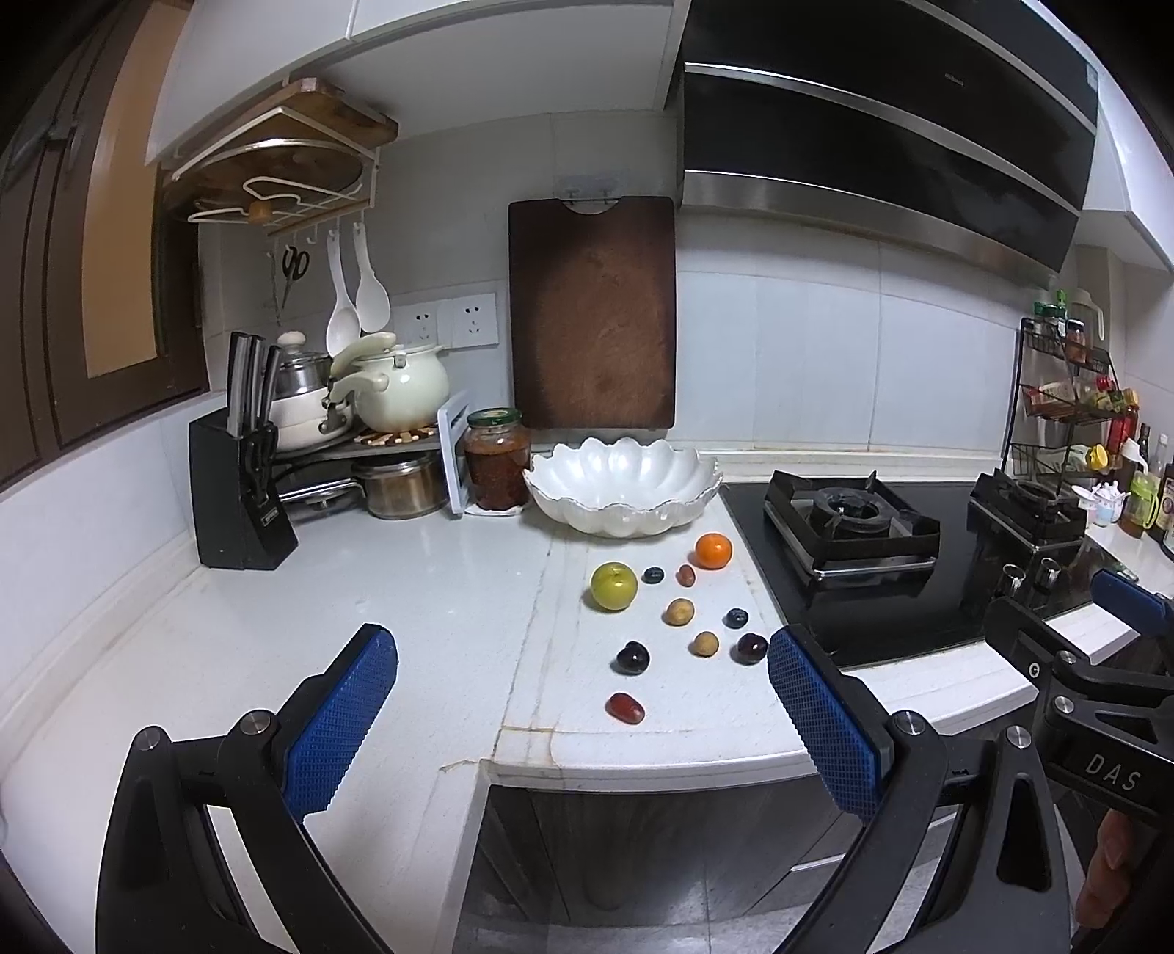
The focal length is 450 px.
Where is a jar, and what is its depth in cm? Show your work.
Pixel: (497, 470)
Opposite edges: (465, 459), (529, 459)
Span in the image = 529 - 465 = 64 px
Physical span ≈ 9.6 cm
Distance from the camera = focal length * physical span / span in the image = 450 * 9.6 / 64 = 67.5 cm
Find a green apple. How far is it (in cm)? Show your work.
Pixel: (613, 585)
Opposite edges: (614, 561), (614, 611)
Span in the image = 611 - 561 = 50 px
Physical span ≈ 5.0 cm
Distance from the camera = focal length * physical span / span in the image = 450 * 5.0 / 50 = 45.0 cm
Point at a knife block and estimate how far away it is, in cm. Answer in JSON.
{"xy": [239, 500], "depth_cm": 48.6}
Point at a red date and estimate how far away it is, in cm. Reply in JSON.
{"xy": [624, 708], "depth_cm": 32.2}
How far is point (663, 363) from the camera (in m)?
0.703
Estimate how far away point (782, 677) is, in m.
0.099
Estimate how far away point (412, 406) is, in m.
0.639
